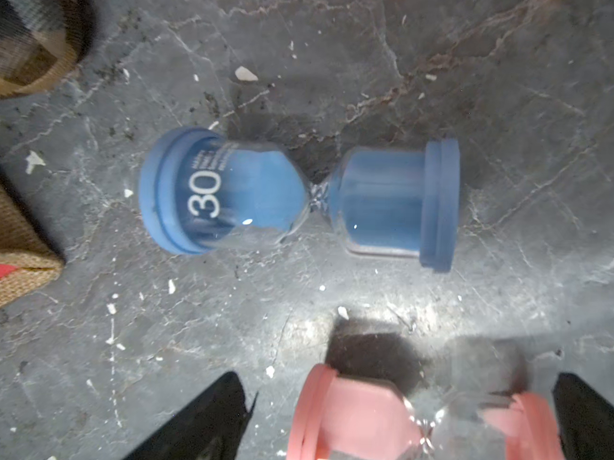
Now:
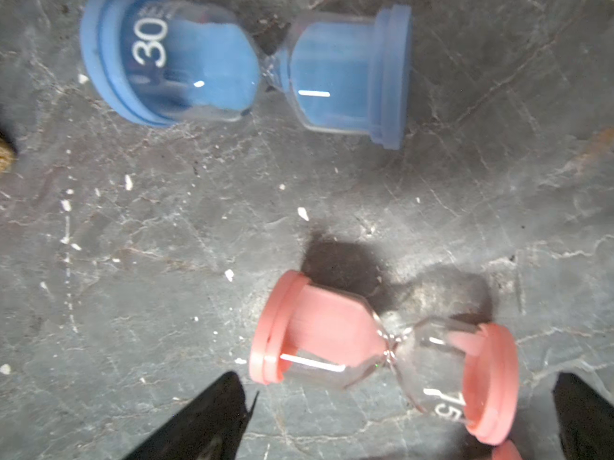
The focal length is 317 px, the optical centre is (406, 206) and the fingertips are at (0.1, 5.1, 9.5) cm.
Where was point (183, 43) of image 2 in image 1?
[234, 185]
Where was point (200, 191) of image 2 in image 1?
[241, 294]
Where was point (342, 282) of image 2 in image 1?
[383, 377]
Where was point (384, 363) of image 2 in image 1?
[421, 453]
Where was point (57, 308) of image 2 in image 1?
[102, 403]
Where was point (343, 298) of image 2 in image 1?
[374, 388]
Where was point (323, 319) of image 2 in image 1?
[356, 415]
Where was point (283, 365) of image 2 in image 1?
out of view
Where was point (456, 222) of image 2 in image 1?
[499, 318]
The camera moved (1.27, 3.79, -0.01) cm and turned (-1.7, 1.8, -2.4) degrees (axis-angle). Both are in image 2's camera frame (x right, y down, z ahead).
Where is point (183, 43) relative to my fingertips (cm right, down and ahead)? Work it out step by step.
Match in image 1: (234, 185)
Lens distortion: small
Without the rotation = (234, 185) rotated by (1.7, -1.8, 2.4) degrees = (222, 168)
Disparity in y = 168 − 43 = 125 px
Pixels from centre = 168 − 206 = -38 px
Depth = (focal length × move down − pixels from centre × move ahead) / disparity = (317 × 3.79 − (-38) × (-0.01)) / 125 = (1201.43 − 0.38) / 125 = 1201.05 / 125 = 9.6 cm
Right of the camera ≈ -6.8 cm
Down from the camera ≈ -4.6 cm
From the fingertips = (right, down, depth) − fingertips = (-6.8, -4.6, 9.6) − (0.1, 5.1, 9.5) = (-6.9, -9.7, 0.1) cm
Between the fingers? no
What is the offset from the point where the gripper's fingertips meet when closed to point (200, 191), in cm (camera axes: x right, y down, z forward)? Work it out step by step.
Match in image 1: (241, 294)
Lens distortion: small, but non-square pixels can throw off triangulation
Estimated depth ≈ 15.1 cm
Right of the camera = (x − centre x) × depth / focal length = (200 − 406) × 15.1 / 317 = -9.8 cm
Down from the camera = (y − centre y) × depth / focal length = (191 − 206) × 15.1 / 317 = -0.7 cm
From the fingertips = (right, down, depth) − fingertips = (-9.8, -0.7, 15.1) − (0.1, 5.1, 9.5) = (-9.9, -5.8, 5.6) cm
Between the fingers? no
